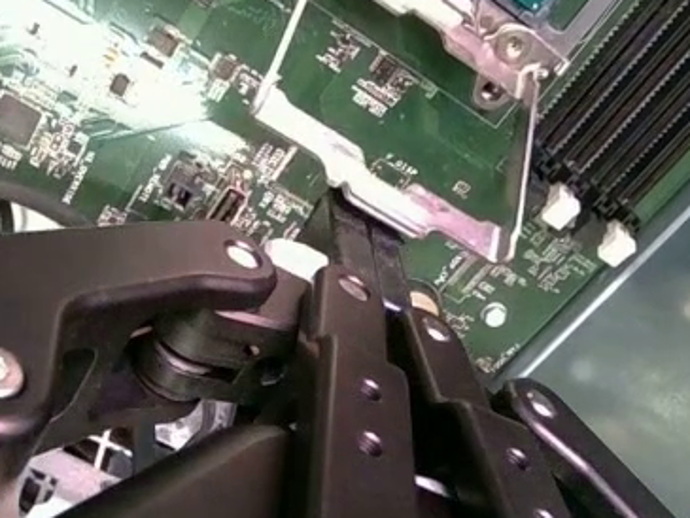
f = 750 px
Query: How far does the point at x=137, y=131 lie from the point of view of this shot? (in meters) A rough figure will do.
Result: approximately 0.20 m
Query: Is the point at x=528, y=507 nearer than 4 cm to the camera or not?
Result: no
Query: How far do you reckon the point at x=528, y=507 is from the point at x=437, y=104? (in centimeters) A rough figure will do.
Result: approximately 13 cm
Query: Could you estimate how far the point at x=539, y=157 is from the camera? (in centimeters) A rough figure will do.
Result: approximately 20 cm
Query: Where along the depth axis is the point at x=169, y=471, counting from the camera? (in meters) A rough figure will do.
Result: approximately 0.07 m
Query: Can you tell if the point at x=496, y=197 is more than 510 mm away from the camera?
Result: no
